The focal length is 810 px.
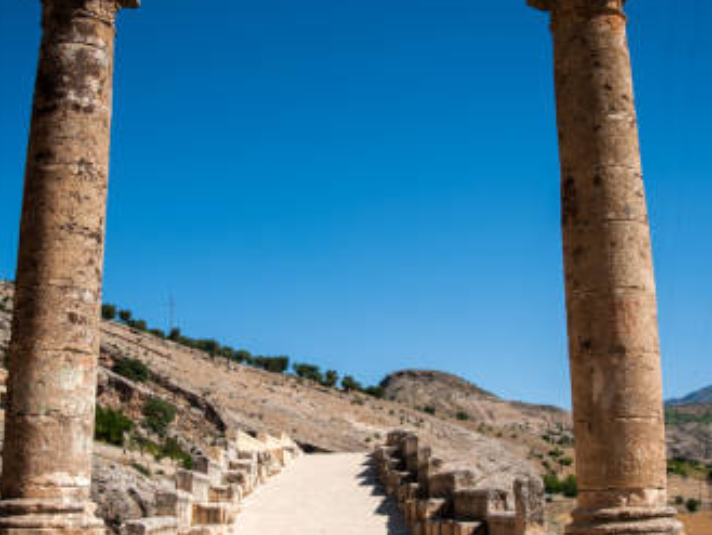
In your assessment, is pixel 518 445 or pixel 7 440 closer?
pixel 7 440

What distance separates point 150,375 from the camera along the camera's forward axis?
46687 millimetres

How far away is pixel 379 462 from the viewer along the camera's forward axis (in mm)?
23785

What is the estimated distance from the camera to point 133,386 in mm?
43092

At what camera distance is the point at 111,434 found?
33.3 m

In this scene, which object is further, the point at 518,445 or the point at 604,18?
the point at 518,445

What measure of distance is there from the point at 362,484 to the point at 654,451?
1597cm

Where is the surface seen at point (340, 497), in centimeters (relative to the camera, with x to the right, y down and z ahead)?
(-39, 590, 2081)

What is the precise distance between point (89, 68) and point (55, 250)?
197 cm

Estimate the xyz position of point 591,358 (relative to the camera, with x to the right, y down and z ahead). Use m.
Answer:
(2.27, 0.88, 7.81)

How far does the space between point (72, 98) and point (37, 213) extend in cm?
124

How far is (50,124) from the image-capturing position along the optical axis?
817cm

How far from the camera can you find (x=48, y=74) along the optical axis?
8.36 metres

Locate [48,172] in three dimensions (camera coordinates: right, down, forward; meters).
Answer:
(-3.05, -0.94, 8.05)

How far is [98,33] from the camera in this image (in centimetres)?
859

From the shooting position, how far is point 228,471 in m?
20.3

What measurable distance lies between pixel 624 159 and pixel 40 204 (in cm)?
581

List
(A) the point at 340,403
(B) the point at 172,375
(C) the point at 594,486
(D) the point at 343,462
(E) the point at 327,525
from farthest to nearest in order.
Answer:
(A) the point at 340,403, (B) the point at 172,375, (D) the point at 343,462, (E) the point at 327,525, (C) the point at 594,486

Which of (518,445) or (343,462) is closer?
(343,462)

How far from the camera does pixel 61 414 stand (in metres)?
7.56

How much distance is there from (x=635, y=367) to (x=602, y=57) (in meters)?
3.19

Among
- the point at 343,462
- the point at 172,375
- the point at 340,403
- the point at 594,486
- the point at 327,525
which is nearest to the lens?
the point at 594,486

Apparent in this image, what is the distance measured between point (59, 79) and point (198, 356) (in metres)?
60.3
